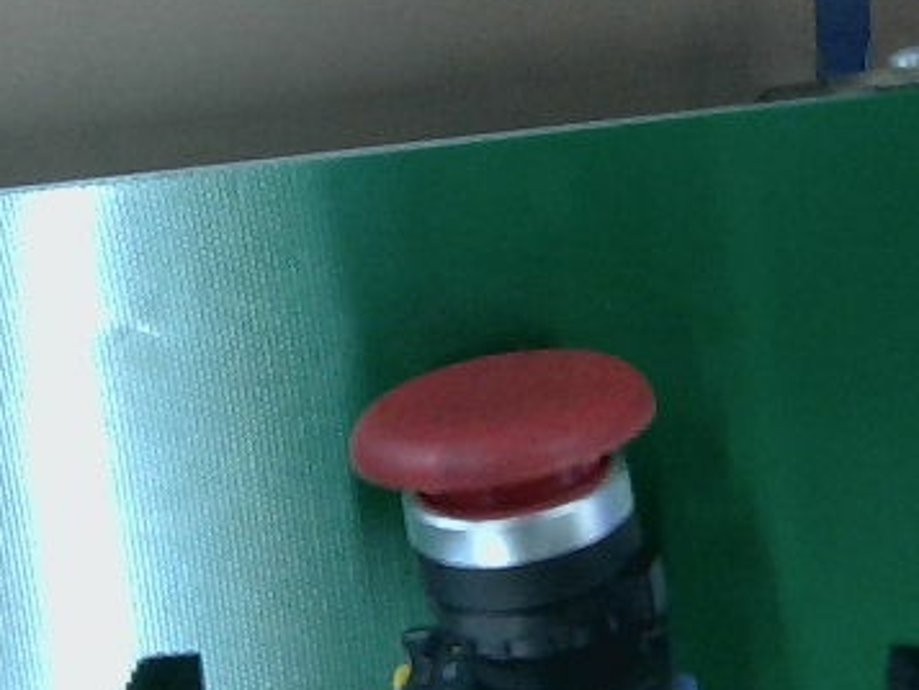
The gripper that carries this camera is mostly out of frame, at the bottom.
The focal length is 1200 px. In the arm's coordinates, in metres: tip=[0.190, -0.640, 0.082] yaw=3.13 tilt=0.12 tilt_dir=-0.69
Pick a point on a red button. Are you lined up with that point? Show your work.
Red button: at (500, 433)
Going straight down, the gripper lands at: (538, 683)
Offset right in the picture ≈ -0.004 m
Offset up in the picture ≈ 0.035 m
Picture right, in the arm's axes = (cos(yaw), sin(yaw)) = (cos(3.13), sin(3.13)) = (-1.000, 0.012)
Picture up, in the arm's axes = (-sin(yaw), cos(yaw)) = (-0.012, -1.000)
Move = offset right × picture right + offset up × picture up = -0.004 × (-1.000, 0.012) + 0.035 × (-0.012, -1.000) = (0.004, -0.035) m
Target = tip + move = (0.190, -0.640) + (0.004, -0.035) = (0.194, -0.675) m
Distance to move = √(0.004² + (-0.035)²) = 0.035 m
Lined up (within 0.02 m)? 0.035 ≥ 0.02, so no
